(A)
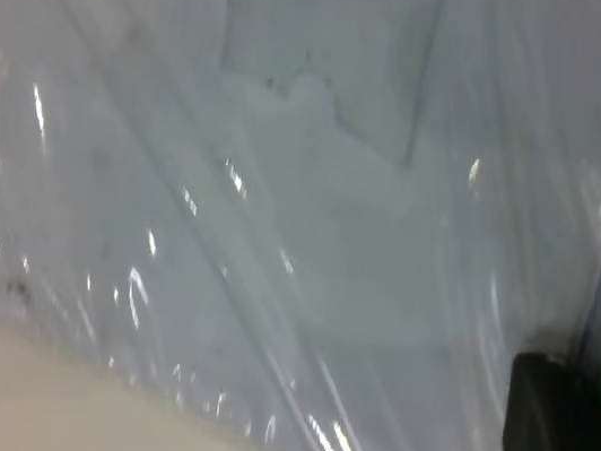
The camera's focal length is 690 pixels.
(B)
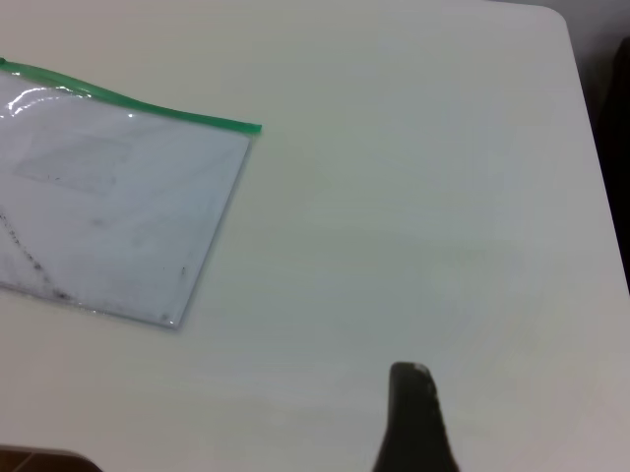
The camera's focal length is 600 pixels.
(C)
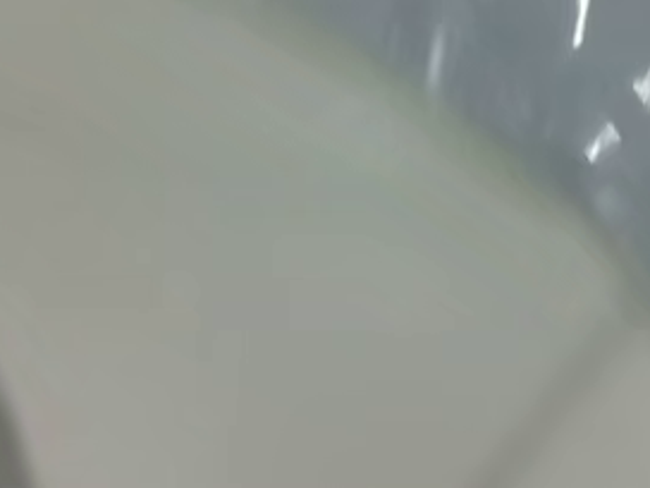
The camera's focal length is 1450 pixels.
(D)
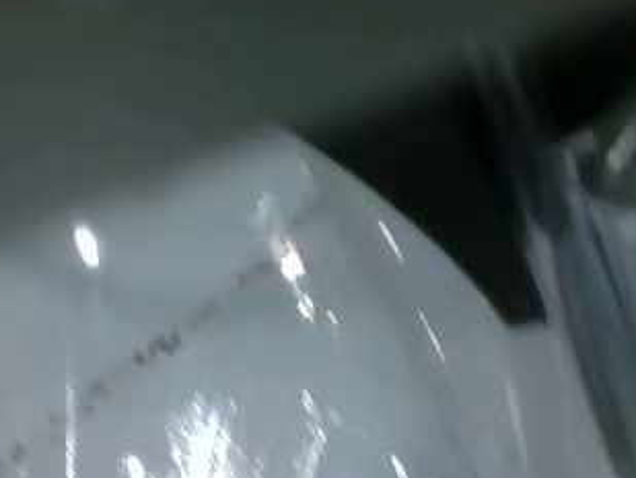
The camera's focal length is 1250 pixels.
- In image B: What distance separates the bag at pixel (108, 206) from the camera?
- roughly 21.9 inches
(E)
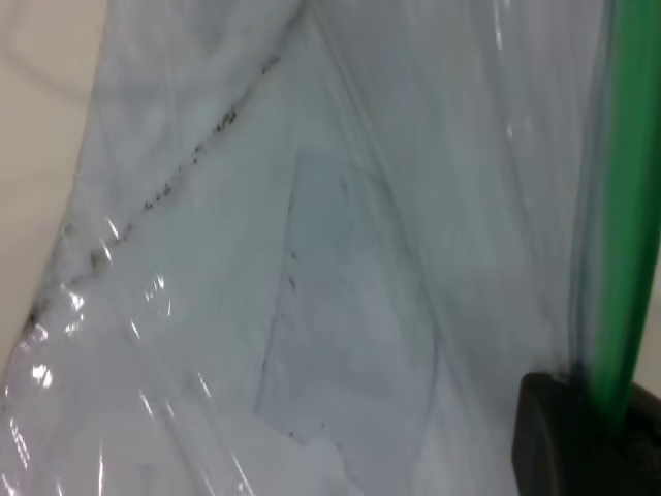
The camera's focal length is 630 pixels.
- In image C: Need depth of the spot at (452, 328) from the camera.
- roughly 9.2 inches
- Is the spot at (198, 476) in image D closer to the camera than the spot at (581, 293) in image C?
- no
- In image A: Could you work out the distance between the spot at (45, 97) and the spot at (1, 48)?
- roughly 0.8 inches
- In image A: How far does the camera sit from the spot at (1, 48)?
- roughly 8.3 inches
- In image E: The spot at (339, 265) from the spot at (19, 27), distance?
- roughly 6.9 inches
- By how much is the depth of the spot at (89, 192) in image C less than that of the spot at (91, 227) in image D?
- 1.4 inches
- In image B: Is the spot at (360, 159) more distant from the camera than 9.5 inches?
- yes
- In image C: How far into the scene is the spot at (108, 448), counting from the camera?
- roughly 10.6 inches
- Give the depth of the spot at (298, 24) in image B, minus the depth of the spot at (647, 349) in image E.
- 19.2 inches
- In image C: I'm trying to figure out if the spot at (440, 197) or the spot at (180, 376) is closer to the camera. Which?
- the spot at (440, 197)
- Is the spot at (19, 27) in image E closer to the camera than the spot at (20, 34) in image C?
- no
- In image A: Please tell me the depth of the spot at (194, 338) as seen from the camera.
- roughly 8.6 inches
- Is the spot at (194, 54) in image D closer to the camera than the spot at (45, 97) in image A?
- no
